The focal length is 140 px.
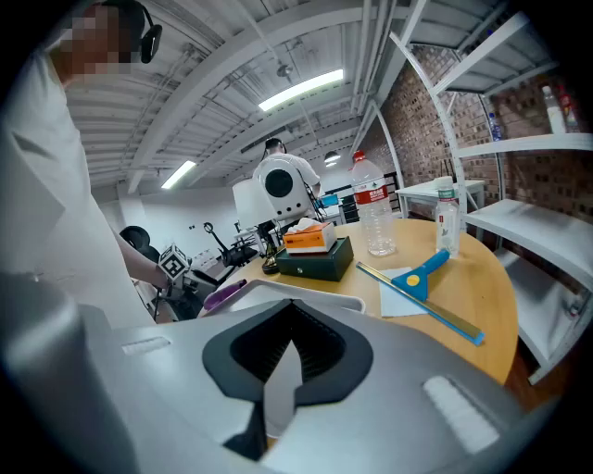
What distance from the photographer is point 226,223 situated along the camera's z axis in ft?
14.749

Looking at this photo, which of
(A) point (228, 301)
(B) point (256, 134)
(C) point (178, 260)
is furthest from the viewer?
(B) point (256, 134)

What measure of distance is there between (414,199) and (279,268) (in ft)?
4.742

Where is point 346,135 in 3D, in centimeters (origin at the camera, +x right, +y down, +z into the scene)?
(177.0, -335.2, 419.0)

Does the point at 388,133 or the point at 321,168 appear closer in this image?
the point at 388,133

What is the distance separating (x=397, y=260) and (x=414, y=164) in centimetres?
265.8

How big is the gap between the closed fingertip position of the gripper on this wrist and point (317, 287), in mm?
304

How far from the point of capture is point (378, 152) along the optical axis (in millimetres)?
3063

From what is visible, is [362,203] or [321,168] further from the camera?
[321,168]

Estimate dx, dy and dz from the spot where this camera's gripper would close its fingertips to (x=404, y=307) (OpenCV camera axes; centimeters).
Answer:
(21.7, 9.4, 10.3)

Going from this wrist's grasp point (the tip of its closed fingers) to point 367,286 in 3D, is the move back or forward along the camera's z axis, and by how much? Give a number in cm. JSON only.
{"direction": "forward", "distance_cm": 20.3}

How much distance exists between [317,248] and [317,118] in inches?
152.72

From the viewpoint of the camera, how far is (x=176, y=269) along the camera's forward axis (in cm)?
31.8

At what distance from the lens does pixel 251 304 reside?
0.372 m

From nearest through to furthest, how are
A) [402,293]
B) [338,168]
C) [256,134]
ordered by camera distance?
[402,293] → [256,134] → [338,168]

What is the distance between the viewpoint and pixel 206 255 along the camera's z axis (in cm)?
361.0

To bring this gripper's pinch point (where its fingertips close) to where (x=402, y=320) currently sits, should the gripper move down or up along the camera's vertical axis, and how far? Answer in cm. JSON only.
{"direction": "down", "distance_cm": 10.7}

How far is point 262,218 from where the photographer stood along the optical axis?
0.510 meters

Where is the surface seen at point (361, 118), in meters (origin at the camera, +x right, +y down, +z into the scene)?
(1.864, -3.162, 3.093)

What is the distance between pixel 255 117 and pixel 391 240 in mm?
3356

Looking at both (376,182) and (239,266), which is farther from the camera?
(239,266)

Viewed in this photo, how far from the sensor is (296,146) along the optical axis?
3907 millimetres

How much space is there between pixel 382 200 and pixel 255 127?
337.9 cm

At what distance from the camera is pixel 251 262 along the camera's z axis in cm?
78.8

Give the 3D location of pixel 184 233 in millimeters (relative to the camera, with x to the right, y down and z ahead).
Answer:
(-3057, 68, 3293)

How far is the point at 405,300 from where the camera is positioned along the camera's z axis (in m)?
0.223

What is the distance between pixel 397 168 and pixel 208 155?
177.13 inches
